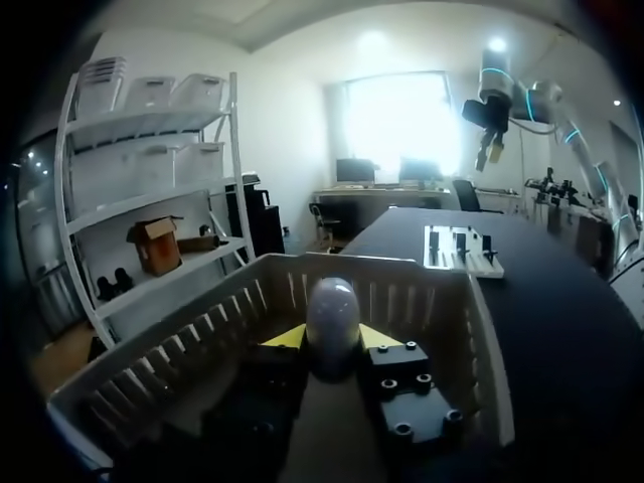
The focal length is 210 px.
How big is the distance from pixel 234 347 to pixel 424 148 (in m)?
3.183

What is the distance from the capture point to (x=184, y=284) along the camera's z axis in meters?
1.365

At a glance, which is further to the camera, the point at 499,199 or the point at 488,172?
the point at 488,172

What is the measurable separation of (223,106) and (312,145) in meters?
1.511

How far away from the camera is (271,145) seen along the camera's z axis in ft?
6.828

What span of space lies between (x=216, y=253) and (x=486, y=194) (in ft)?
9.302

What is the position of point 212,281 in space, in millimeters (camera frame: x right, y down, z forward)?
(-1032, 304, 1619)

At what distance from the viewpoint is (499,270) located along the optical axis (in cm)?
28.2

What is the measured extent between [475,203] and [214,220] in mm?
2374

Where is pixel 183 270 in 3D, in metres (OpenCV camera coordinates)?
(-0.789, 0.128, 0.926)

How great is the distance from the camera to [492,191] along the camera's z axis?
2021 mm

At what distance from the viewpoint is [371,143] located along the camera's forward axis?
2926mm

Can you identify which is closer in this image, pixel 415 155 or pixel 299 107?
pixel 299 107

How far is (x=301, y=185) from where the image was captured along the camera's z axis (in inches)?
103.41

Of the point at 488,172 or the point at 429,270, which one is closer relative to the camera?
the point at 429,270

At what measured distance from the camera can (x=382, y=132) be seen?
9.159 ft

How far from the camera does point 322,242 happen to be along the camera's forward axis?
9.828ft

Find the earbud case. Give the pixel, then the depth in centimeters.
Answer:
(332, 315), 9.1 centimeters

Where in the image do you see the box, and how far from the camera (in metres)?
[440, 294], 0.185 metres
